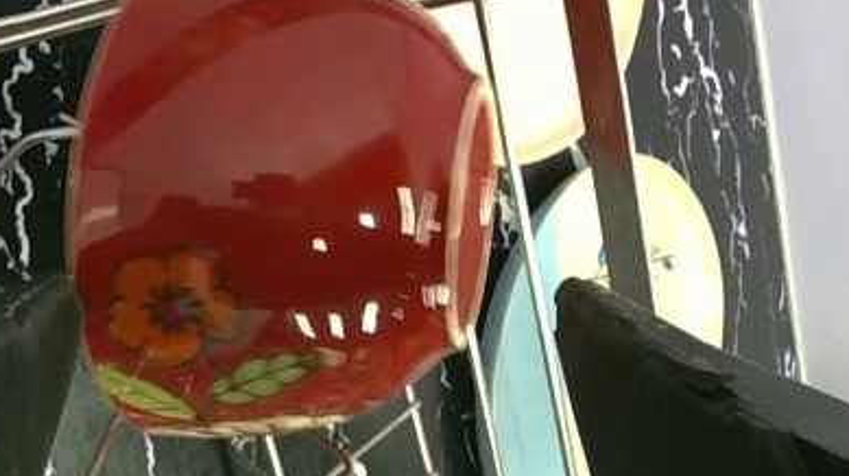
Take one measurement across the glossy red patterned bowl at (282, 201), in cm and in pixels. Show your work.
Physical size ≈ 7.3 cm
Edges: (70, 187), (494, 187)
Size in the image = 494 - 70 = 424 px
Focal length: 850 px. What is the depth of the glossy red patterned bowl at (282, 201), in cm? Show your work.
Depth = focal length * physical size / size in the image = 850 * 7.3 / 424 = 14.6 cm
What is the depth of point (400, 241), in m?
0.142
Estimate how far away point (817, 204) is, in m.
0.628
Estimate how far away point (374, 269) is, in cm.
14.2
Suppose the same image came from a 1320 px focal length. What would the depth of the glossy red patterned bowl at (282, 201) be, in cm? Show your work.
Depth = focal length * physical size / size in the image = 1320 * 7.3 / 424 = 22.7 cm
